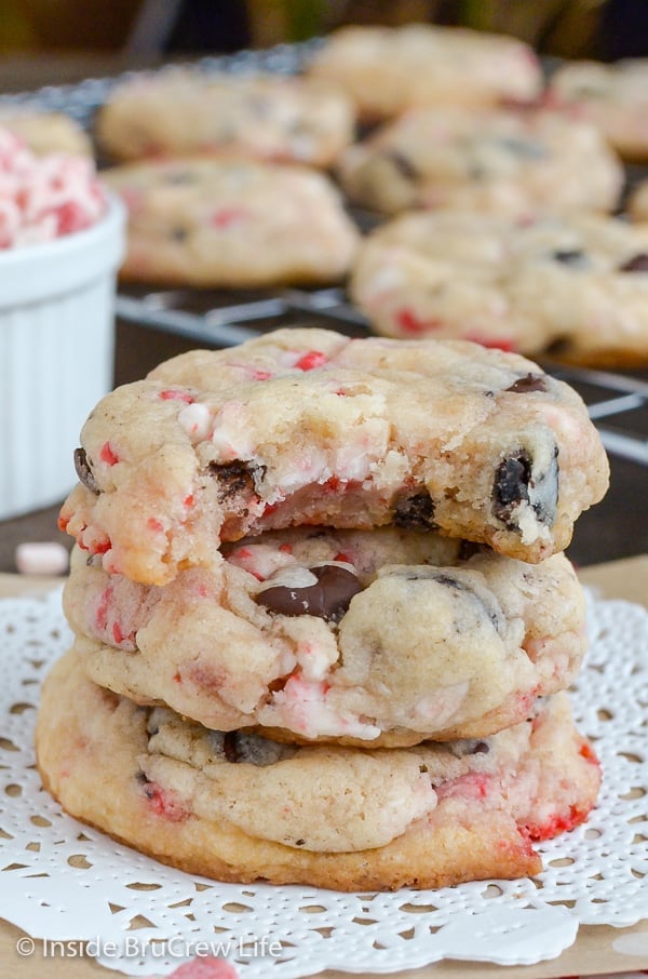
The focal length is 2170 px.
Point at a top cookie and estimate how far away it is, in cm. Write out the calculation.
Pixel: (333, 450)
Edge pixels: (78, 463), (596, 432)
Apparent size = sqrt((596 - 78)**2 + (463 - 432)**2) = 519 px
Actual size ~ 6.8 cm
Distance = focal length * actual size / apparent size = 2170 * 6.8 / 519 = 28.4 cm
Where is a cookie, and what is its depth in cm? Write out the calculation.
Pixel: (313, 795)
Edge pixels: (41, 769), (585, 817)
Apparent size = sqrt((585 - 41)**2 + (817 - 769)**2) = 546 px
Actual size ~ 7.2 cm
Distance = focal length * actual size / apparent size = 2170 * 7.2 / 546 = 28.6 cm
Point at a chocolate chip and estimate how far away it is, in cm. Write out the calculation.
Pixel: (314, 594)
Edge pixels: (259, 604), (361, 586)
Apparent size = sqrt((361 - 259)**2 + (604 - 586)**2) = 104 px
Actual size ~ 1.3 cm
Distance = focal length * actual size / apparent size = 2170 * 1.3 / 104 = 27.1 cm
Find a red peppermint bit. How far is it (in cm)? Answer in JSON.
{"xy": [555, 825], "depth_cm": 29.6}
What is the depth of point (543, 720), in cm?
30.9
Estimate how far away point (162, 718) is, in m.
0.296
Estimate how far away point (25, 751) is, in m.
0.315
